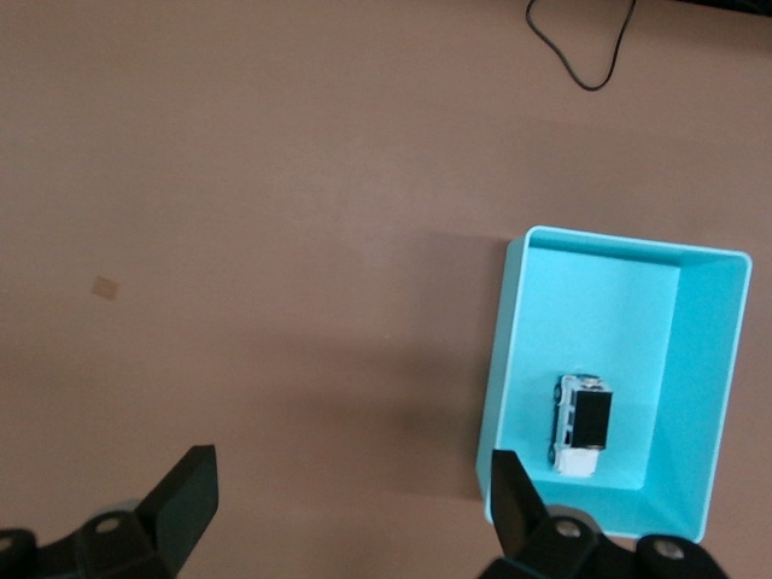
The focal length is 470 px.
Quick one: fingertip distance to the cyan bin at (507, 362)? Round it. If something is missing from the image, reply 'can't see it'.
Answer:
about 36 cm
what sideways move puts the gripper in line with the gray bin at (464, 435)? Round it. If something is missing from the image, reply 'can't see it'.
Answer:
can't see it
